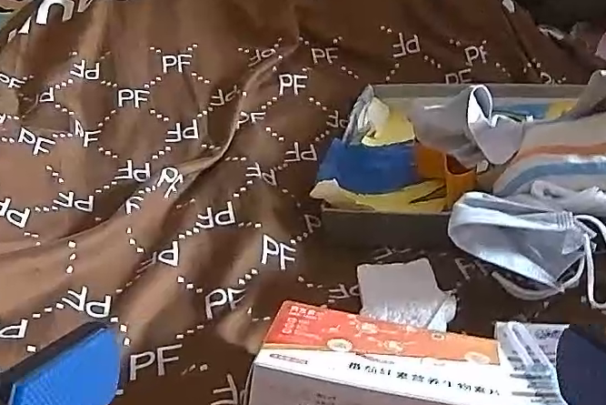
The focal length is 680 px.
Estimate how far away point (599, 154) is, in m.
0.51
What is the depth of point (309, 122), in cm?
71.4
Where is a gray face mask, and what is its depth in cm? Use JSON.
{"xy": [539, 250], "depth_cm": 44.6}
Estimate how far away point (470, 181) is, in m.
0.58
